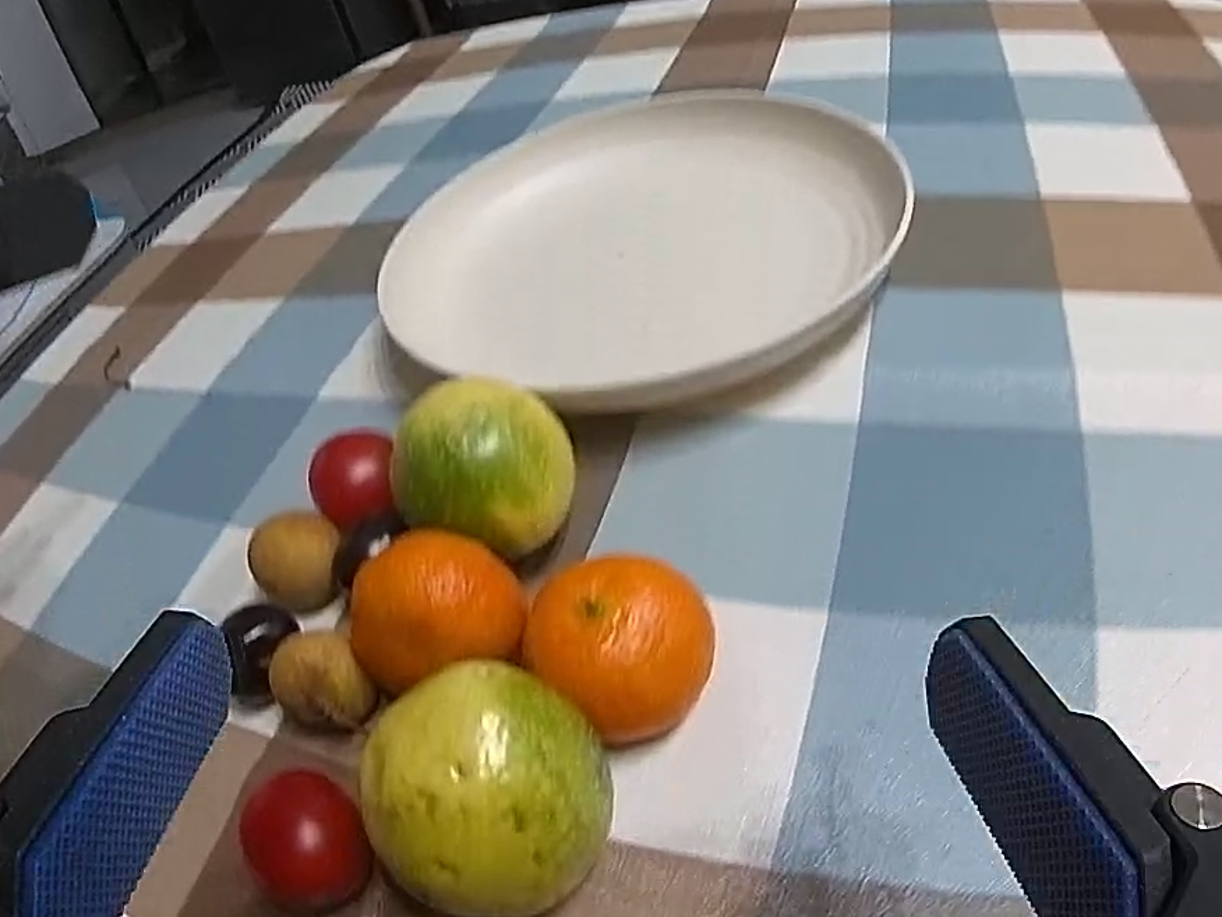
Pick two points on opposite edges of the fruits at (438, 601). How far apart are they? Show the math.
Actual span ≈ 4.1 cm
Edge pixels: (348, 629), (518, 578)
Span in pixels = √((518 − 348)² + (629 − 578)²) = 177 px
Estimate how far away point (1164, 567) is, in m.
0.170
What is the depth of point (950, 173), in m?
0.322
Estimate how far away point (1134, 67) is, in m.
0.357
